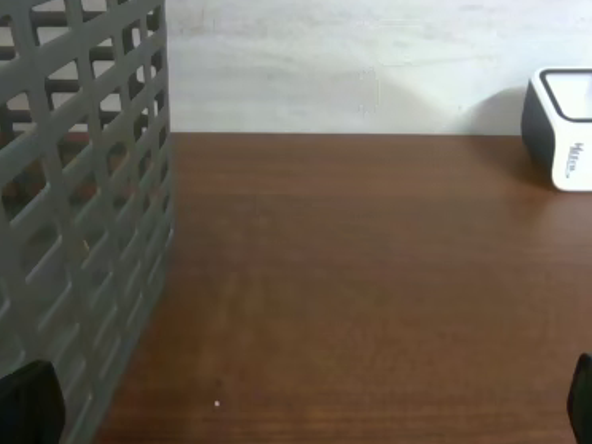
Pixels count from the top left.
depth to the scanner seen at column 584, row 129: 468 mm
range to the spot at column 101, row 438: 287 mm
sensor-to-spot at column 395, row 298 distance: 374 mm
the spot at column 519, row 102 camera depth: 595 mm
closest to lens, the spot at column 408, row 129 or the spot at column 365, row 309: the spot at column 365, row 309
